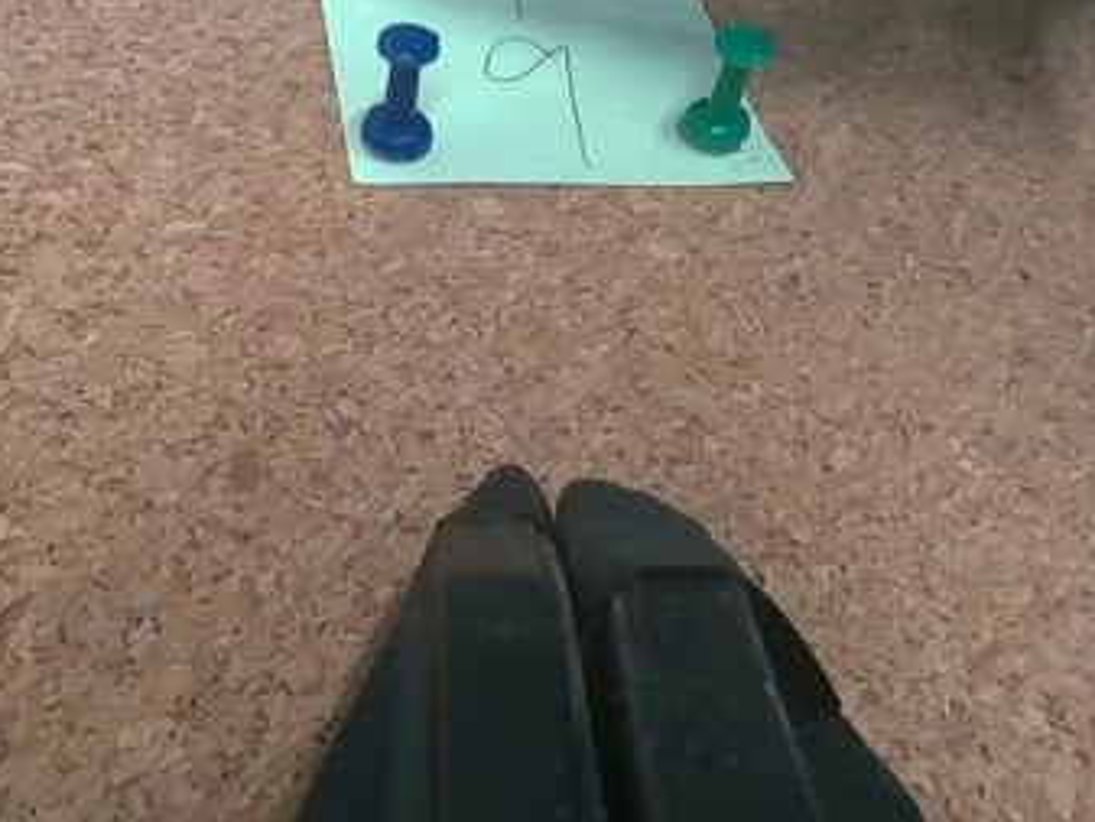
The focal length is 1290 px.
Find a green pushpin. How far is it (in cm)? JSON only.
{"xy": [716, 125], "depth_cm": 14.8}
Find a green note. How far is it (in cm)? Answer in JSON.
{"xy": [563, 82], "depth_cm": 15.3}
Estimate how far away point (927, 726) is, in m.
0.103
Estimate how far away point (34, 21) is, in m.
0.147
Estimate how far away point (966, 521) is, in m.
0.118
